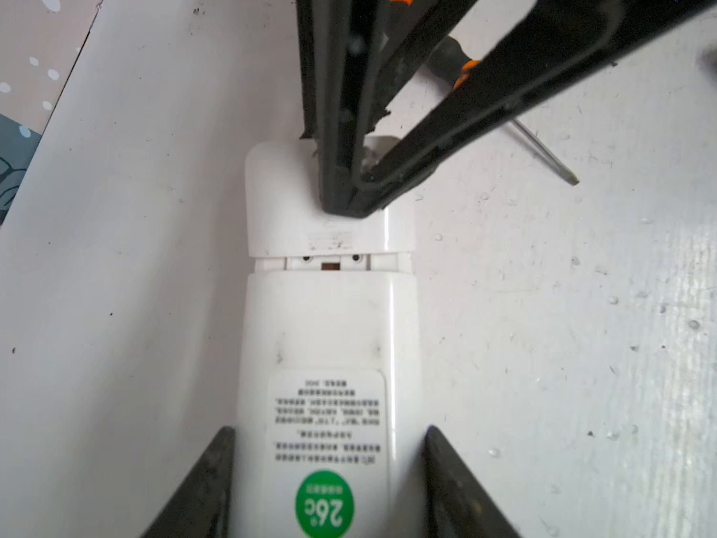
distance from the green sticker at [324, 506] to the battery cover at [282, 205]: 3.0 inches.
camera depth of the battery cover at [282, 205]: 3.8 inches.
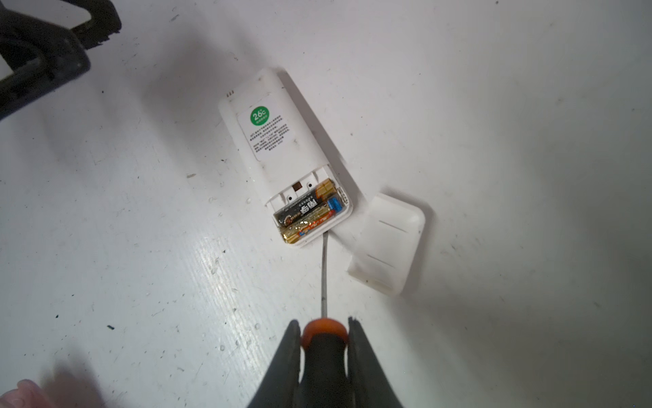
distance from the loose white cover at [388, 243] to the screwdriver at [323, 349]: 3.5 inches.
camera depth of the white remote control at [278, 141]: 6.3 inches.
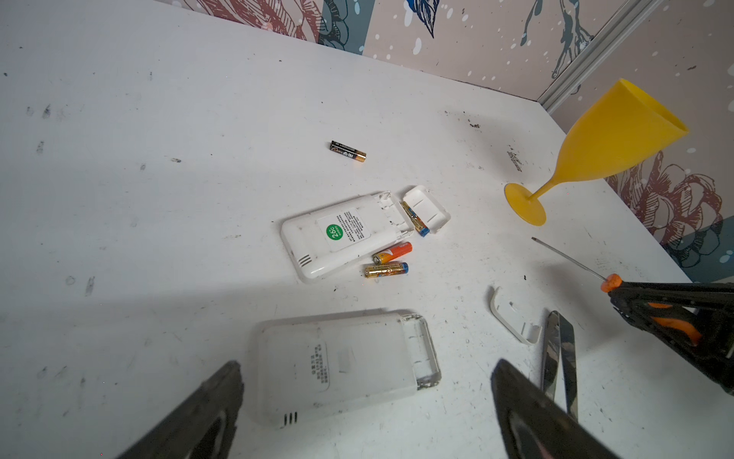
distance from the green sticker at [337, 233] to the black battery at [348, 151]: 4.6 inches.
camera depth of the green sticker at [337, 233]: 8.9 inches.
